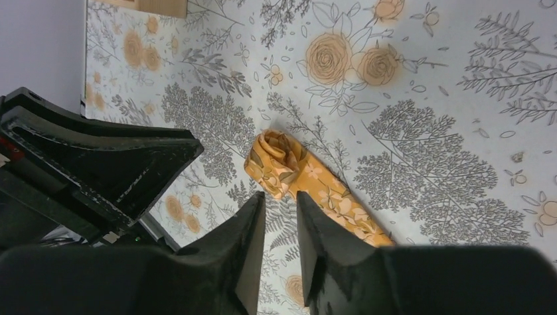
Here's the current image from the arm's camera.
(1) Does the spot at (393, 236) appear deeper in the image than the spot at (450, 80)? Write 1 for yes and 0 for no.
Solution: 1
(2) Camera distance of the spot at (133, 202)?
Solution: 21.6 centimetres
(3) Camera distance of the spot at (14, 196)?
Solution: 16.0 centimetres
(4) The spot at (378, 241) and the spot at (393, 236): distance?
Solution: 1.3 centimetres
